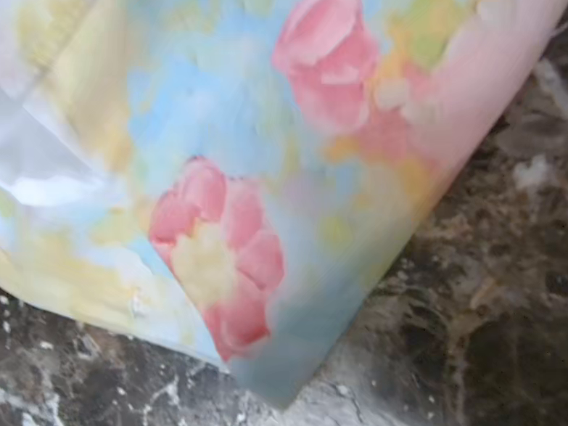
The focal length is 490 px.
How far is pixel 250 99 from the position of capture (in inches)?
5.33

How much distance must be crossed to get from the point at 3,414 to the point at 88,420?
1.89 inches

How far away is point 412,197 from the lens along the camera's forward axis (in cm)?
11.7

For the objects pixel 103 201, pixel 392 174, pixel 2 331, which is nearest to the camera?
pixel 392 174

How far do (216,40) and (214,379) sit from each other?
3.95 inches

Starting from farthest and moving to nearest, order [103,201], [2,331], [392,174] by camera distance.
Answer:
[2,331]
[103,201]
[392,174]

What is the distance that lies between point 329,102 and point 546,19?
5.4 cm

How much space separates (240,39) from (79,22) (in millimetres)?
42

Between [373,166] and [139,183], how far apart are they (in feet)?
0.222

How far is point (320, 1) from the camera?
13.1 cm

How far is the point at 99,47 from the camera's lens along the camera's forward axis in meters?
0.131

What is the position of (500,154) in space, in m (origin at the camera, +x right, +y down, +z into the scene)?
(0.057, -0.014, 0.128)

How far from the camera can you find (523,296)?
0.410 feet

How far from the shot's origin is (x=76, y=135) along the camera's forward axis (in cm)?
13.9

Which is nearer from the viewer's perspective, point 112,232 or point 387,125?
point 387,125

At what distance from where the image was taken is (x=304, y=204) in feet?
0.406

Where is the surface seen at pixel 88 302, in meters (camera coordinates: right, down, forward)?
(-0.069, 0.029, 0.173)

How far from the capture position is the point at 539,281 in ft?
0.406

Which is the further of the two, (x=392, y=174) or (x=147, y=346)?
(x=147, y=346)

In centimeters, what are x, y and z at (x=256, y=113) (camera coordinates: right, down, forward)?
(-0.7, -2.6, 13.4)

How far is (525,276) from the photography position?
0.410ft

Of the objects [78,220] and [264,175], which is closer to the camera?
[264,175]

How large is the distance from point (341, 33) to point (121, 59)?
0.061 m
